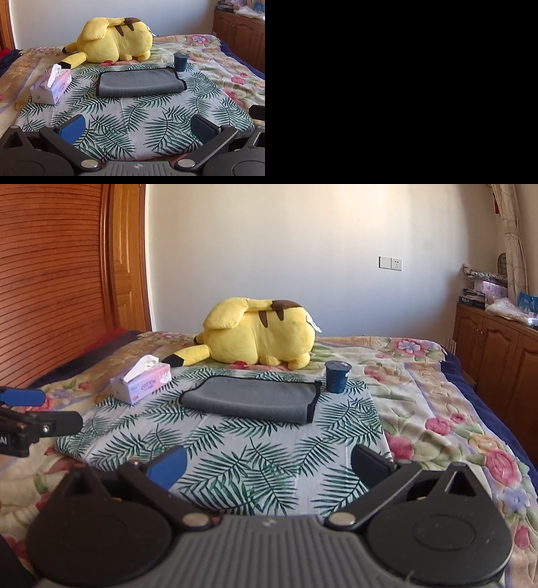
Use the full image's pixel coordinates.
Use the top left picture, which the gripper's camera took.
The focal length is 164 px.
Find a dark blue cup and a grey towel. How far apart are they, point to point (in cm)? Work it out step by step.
Dark blue cup: at (180, 62), depth ≈ 63.9 cm
Grey towel: at (140, 82), depth ≈ 55.3 cm
Gap in the image plane ≈ 18.0 cm
Depth gap = 63.9 - 55.3 = 8.6 cm
Straight-line distance = √(gap in the image plane² + depth gap²) = √(18.0² + 8.6²) = 19.9 cm
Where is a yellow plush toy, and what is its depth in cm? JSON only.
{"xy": [115, 42], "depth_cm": 75.9}
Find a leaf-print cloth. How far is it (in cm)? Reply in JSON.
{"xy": [137, 119], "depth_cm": 40.4}
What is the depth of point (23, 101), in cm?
45.3
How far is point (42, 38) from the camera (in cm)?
157.3
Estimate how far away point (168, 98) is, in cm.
48.7
